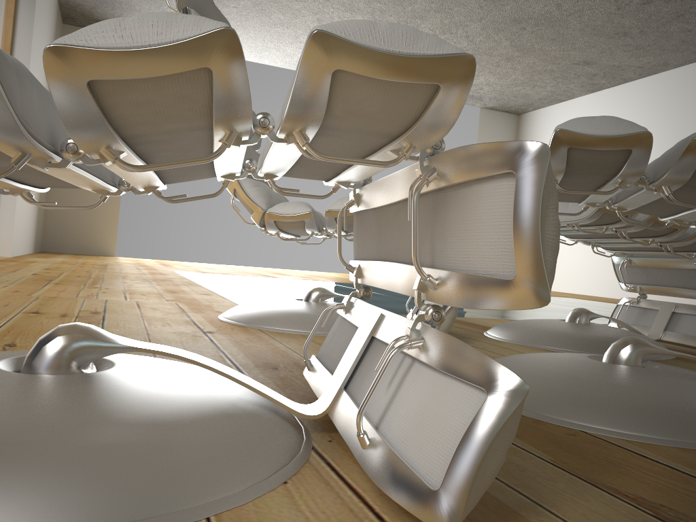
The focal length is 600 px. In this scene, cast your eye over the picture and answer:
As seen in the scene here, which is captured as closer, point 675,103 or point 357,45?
point 357,45

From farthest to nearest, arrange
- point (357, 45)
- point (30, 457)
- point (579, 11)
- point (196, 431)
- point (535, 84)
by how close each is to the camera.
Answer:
point (535, 84), point (579, 11), point (196, 431), point (30, 457), point (357, 45)

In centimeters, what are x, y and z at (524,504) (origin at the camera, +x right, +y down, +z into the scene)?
(15, 23, 53)

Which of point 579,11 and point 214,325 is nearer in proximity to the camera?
point 214,325

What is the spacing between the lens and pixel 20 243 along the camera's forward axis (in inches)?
192

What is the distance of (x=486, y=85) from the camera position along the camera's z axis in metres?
7.39

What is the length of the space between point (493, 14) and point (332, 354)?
16.9 ft

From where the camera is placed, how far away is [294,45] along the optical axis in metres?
6.52

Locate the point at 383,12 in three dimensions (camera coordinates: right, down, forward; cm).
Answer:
(32, -209, 547)

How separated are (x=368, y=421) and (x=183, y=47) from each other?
1.16ft

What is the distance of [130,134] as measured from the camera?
18.7 inches

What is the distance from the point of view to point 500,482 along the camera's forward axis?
58 cm

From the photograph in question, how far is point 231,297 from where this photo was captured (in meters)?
2.49

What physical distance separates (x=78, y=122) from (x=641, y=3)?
5.45 meters

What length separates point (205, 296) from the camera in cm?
245

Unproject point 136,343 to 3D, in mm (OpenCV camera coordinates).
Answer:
(-228, 109, 650)

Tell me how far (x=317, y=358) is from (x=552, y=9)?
5071 millimetres

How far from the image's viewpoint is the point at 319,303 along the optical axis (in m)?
1.74

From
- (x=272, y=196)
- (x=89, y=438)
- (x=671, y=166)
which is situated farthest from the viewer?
(x=272, y=196)

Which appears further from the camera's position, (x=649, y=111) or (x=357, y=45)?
(x=649, y=111)

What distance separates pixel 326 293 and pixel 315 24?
15.5 ft

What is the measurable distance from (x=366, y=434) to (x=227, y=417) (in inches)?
5.6

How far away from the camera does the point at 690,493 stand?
0.59 metres
